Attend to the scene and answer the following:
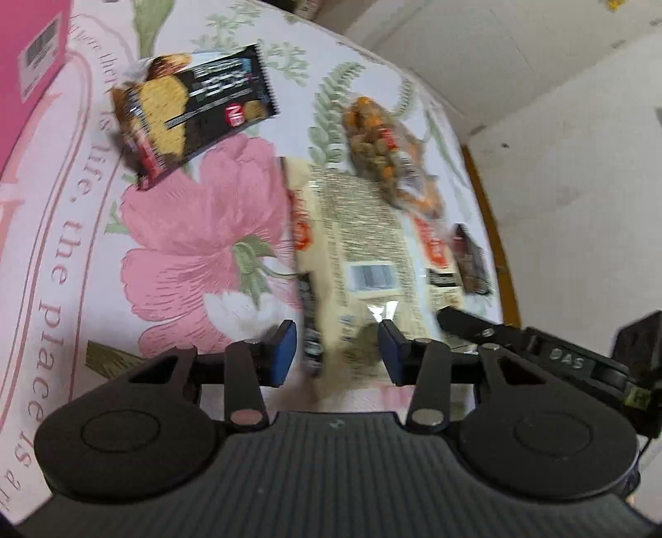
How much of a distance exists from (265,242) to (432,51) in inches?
52.09

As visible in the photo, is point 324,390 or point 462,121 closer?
point 324,390

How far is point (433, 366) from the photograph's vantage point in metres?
0.083

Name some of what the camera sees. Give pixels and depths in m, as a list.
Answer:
- black biscuit packet (195, 112): 0.158 m
- cream noodle bag (364, 248): 0.191 m

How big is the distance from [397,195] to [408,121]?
207mm

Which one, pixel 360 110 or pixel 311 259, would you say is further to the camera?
pixel 360 110

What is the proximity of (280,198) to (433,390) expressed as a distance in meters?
0.166

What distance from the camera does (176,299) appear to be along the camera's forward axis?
141 millimetres

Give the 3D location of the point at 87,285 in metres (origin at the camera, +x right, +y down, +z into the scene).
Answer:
(-0.120, 0.015, 0.114)

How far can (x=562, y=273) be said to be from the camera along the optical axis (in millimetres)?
1119

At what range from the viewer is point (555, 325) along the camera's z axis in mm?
1111

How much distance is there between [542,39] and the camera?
90.0cm

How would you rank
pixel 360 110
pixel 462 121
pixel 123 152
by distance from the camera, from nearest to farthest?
1. pixel 123 152
2. pixel 360 110
3. pixel 462 121

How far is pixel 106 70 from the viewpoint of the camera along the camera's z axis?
0.484ft

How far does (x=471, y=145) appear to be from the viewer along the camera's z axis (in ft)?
5.280

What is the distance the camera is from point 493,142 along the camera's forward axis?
1.484 metres

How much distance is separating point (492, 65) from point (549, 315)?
1190mm

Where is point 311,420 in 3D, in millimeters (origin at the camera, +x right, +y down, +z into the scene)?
(-5, 37, 61)
